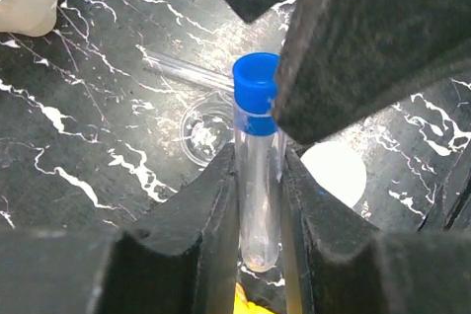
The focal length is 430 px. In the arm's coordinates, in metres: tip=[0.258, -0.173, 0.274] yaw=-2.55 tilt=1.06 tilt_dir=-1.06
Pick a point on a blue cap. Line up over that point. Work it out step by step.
Blue cap: at (255, 85)
Spot straight below the gripper: (259, 154)
Gap right in the picture: about -0.009 m
Gap up in the picture: about 0.011 m
Picture right, in the arm's axes = (cos(yaw), sin(yaw)) = (cos(-2.55), sin(-2.55)) = (-0.830, -0.558)
Picture up, in the arm's axes = (-sin(yaw), cos(yaw)) = (0.558, -0.830)
Move = gap right * picture right + gap up * picture up = -0.009 * (-0.830, -0.558) + 0.011 * (0.558, -0.830) = (0.014, -0.004) m
Target = tip + move = (0.258, -0.173) + (0.014, -0.004) = (0.272, -0.177) m
Length of the move = sqrt(0.014^2 + (-0.004)^2) = 0.015 m
Lined up already (within 0.02 m)? 0.015 < 0.02, so yes
